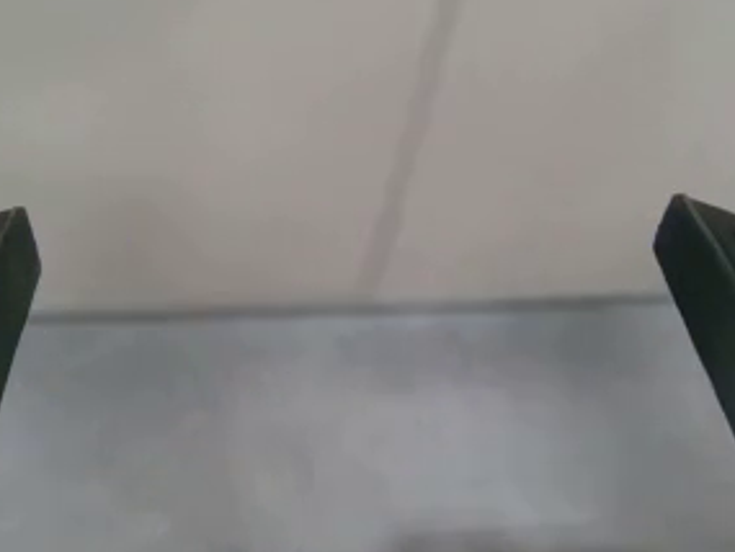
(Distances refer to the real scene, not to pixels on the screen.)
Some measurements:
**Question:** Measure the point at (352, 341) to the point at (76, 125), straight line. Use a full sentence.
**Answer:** distance from the point at (352, 341) to the point at (76, 125) is roughly 17 inches

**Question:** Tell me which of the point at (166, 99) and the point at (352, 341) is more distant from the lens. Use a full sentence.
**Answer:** Of the point at (166, 99) and the point at (352, 341), the more remote from the camera is the point at (352, 341).

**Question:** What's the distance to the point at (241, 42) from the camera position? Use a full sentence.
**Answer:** The depth of the point at (241, 42) is 19 inches.

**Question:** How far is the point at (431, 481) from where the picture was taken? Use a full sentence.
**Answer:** Looking through the camera, the point at (431, 481) is about 33 inches away.

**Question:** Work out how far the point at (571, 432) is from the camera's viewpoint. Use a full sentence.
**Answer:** The distance between the lens and the point at (571, 432) is 35 inches.

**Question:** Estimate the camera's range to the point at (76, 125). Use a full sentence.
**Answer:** The distance from the camera to the point at (76, 125) is 20 inches.

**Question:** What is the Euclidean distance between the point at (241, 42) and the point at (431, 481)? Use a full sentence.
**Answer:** The direct distance between the point at (241, 42) and the point at (431, 481) works out to 20 inches.

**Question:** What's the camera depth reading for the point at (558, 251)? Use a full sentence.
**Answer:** Along the camera's viewing axis, the point at (558, 251) is 29 inches out.

